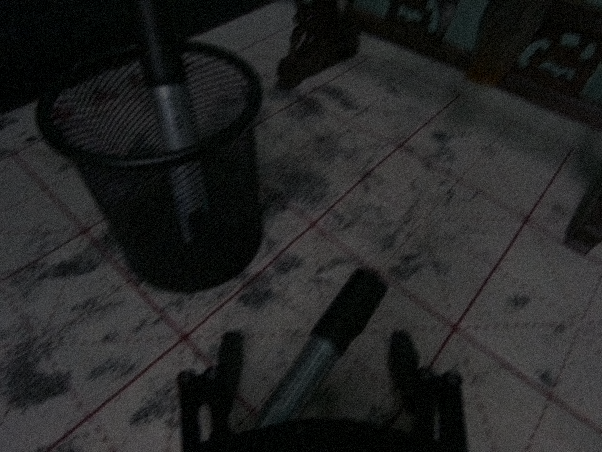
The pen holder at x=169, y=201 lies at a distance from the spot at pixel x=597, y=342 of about 22.2 centimeters.
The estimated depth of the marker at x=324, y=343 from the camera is 17.1 centimeters.
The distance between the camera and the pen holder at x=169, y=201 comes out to 14.9 centimeters.
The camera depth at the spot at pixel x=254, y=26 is 39.4 centimeters.
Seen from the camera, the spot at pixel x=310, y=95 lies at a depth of 31.9 centimeters.
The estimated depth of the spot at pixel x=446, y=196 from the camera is 24.9 centimeters.
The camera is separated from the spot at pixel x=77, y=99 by 17.0 centimeters.
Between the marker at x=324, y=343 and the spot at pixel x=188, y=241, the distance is 7.8 centimeters.
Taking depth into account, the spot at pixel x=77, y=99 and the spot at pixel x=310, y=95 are 19.5 centimeters apart.
